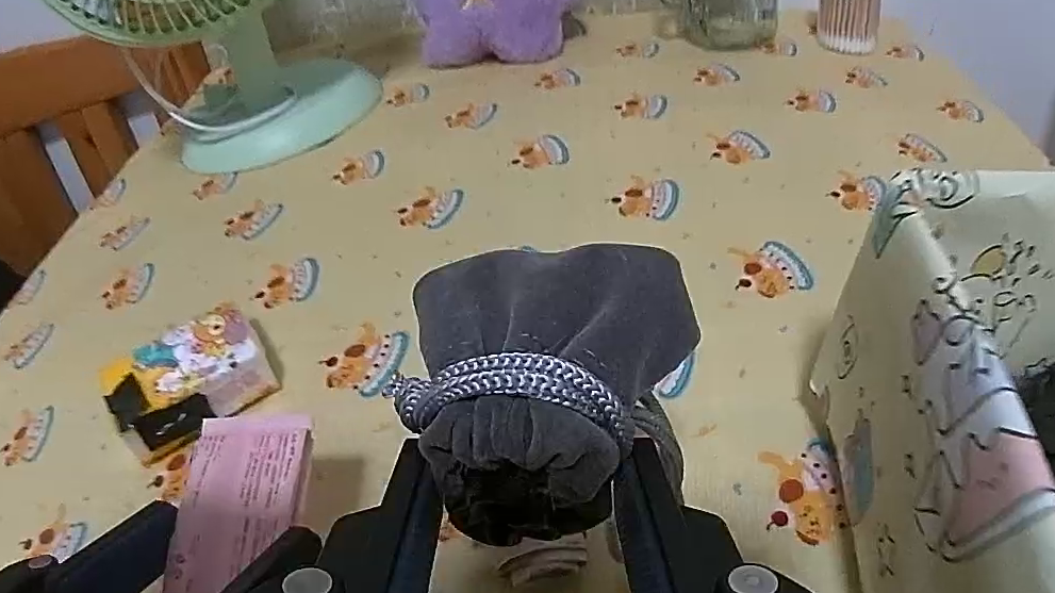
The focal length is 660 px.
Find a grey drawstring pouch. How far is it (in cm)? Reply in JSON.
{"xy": [522, 465], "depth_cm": 10.1}
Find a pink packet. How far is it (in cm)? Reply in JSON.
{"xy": [250, 465], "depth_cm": 17.2}
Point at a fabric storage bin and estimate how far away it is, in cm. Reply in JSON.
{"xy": [984, 274], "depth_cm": 16.0}
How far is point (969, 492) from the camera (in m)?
0.099
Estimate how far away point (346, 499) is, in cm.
22.0
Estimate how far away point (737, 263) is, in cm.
29.1
